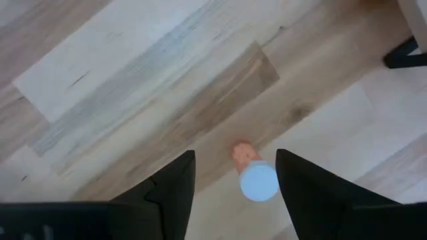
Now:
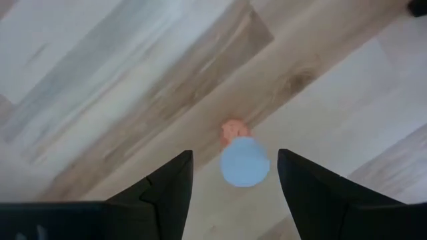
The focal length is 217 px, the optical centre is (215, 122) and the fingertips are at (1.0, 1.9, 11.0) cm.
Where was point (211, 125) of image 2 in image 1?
[225, 146]
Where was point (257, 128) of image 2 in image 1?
[264, 150]
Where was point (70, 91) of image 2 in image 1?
[103, 113]
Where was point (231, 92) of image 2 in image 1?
[242, 120]
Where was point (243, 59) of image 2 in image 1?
[253, 94]
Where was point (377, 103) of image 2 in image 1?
[362, 133]
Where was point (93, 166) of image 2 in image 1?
[118, 178]
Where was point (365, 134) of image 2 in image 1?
[352, 157]
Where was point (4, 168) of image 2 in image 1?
[33, 178]
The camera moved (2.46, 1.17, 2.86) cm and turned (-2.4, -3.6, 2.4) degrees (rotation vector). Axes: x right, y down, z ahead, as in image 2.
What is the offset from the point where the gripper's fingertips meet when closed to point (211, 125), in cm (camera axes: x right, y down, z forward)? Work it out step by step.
Match in image 1: (225, 146)
Lens distortion: small
With the camera's turn undone = (225, 146) rotated by (2.4, 3.6, -2.4) degrees = (239, 136)
Shift in x = 239 - 211 = 28 px
Pixels from centre = 239 - 215 = 24 px
Depth = (focal length * move right - pixels from centre * move ahead) / shift = (217 * 2.46 - 24 * 2.86) / 28 = (533.82 - 68.64) / 28 = 465.18 / 28 = 16.6 cm
Right of the camera = (x - centre x) * depth / focal length = (211 - 215) * 16.6 / 217 = -0.3 cm
Down from the camera = (y - centre y) * depth / focal length = (125 - 122) * 16.6 / 217 = 0.2 cm
Offset = (right, down, depth) - fingertips = (-0.3, 0.2, 16.6) - (1.0, 1.9, 11.0) = (-1.3, -1.7, 5.6) cm
Between the fingers? no
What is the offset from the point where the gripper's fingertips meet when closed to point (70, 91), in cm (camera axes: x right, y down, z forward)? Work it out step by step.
Match in image 1: (103, 113)
Lens distortion: small
With the camera's turn undone = (103, 113) rotated by (2.4, 3.6, -2.4) degrees = (119, 109)
Shift in x = 119 - 70 = 49 px
Pixels from centre = 119 - 215 = -96 px
Depth = (focal length * move right - pixels from centre * move ahead) / shift = (217 * 2.46 - (-96) * 2.86) / 49 = (533.82 - (-274.56)) / 49 = 808.38 / 49 = 16.5 cm
Right of the camera ≈ -11.2 cm
Down from the camera ≈ -2.4 cm
Offset = (right, down, depth) - fingertips = (-11.2, -2.4, 16.5) - (1.0, 1.9, 11.0) = (-12.2, -4.3, 5.5) cm
Between the fingers? no
